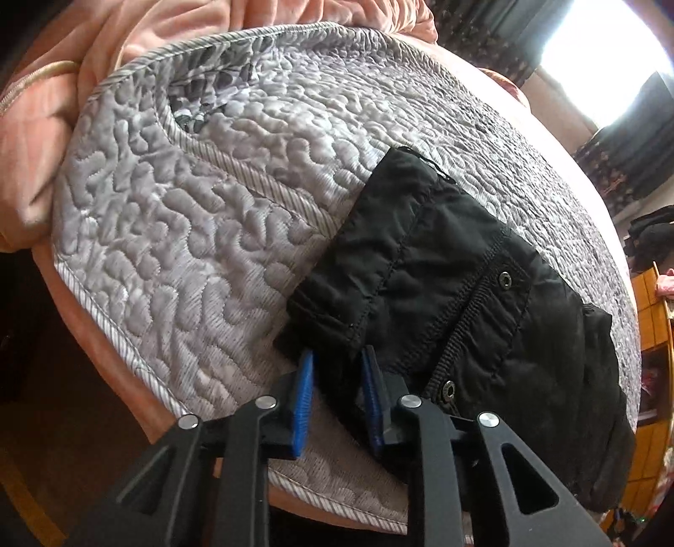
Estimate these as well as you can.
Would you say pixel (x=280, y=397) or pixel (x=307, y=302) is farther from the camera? pixel (x=307, y=302)
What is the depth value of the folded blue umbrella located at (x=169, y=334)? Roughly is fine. I can't see the folded blue umbrella here.
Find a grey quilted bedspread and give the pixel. (x=189, y=219)
